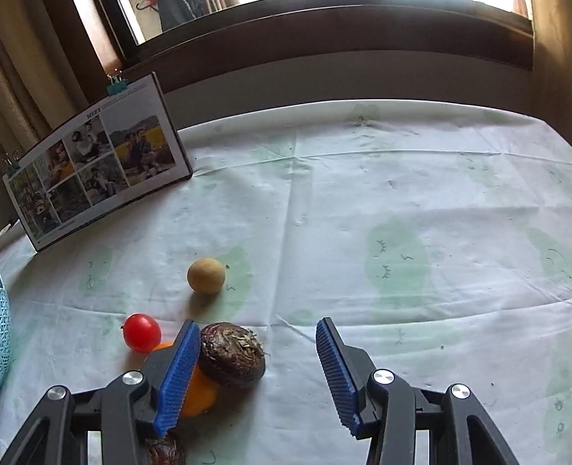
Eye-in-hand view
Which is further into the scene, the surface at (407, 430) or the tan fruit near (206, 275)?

the tan fruit near (206, 275)

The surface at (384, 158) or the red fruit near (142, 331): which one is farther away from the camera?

the surface at (384, 158)

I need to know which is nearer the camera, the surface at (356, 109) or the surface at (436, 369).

the surface at (436, 369)

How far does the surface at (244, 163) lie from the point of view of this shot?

301mm

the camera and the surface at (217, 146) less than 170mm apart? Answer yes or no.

no

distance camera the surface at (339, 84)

547mm

